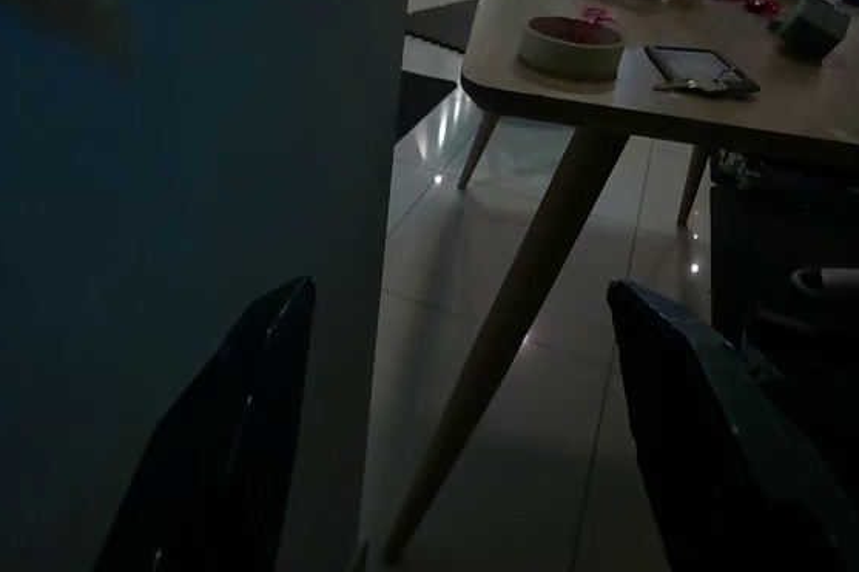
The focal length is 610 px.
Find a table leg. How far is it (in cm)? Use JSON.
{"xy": [591, 156], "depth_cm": 55.0}
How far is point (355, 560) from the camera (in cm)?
76.8
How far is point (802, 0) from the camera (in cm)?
59.3
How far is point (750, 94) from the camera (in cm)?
51.0
